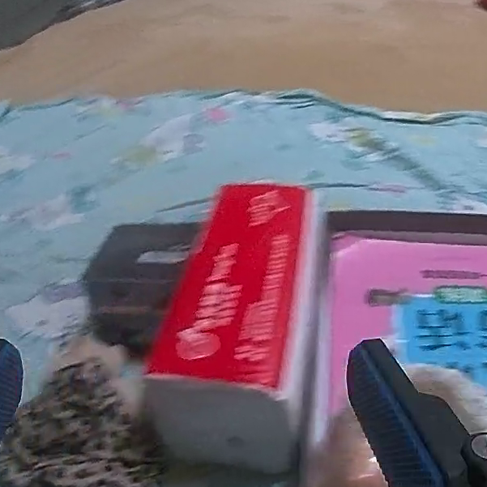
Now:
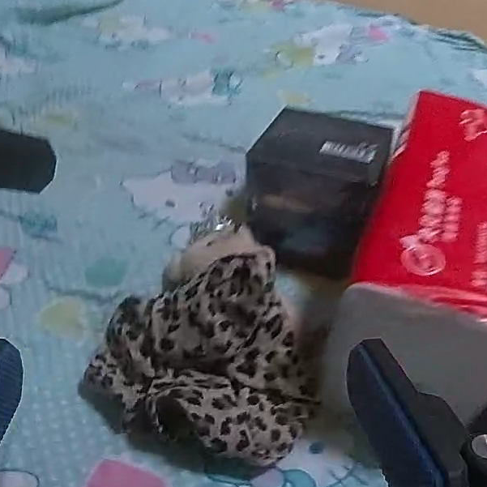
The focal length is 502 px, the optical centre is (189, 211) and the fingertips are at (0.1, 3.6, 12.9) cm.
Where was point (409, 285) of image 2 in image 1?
[185, 370]
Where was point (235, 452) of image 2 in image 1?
out of view
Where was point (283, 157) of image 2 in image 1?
[107, 275]
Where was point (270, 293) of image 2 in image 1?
[101, 389]
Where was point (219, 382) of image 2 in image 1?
[79, 459]
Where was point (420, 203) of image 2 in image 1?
[200, 298]
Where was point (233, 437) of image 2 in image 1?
out of view
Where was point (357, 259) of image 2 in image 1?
[150, 355]
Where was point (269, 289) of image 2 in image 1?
[99, 386]
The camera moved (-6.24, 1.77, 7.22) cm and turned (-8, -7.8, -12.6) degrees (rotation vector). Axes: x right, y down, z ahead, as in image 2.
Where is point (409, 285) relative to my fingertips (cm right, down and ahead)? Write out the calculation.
Match in image 1: (185, 370)
Lens distortion: too large to triangulate
Estimated depth ≈ 16.6 cm
Right of the camera ≈ 7.9 cm
Down from the camera ≈ 2.7 cm
From the fingertips = (right, down, depth) - fingertips = (7.9, 2.7, 16.6) - (0.1, 3.6, 12.9) = (7.8, -0.9, 3.7) cm
Would closing now pinch that exact spot? no
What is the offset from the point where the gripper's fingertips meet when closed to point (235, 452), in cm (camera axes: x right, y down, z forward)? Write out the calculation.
Match in image 1: out of view, so can't triangulate
Estimated depth ≈ 18.2 cm
Right of the camera ≈ 1.8 cm
Down from the camera ≈ 9.6 cm
From the fingertips = (right, down, depth) - fingertips = (1.8, 9.6, 18.2) - (0.1, 3.6, 12.9) = (1.7, 6.0, 5.3) cm
Would closing now pinch that exact spot? no
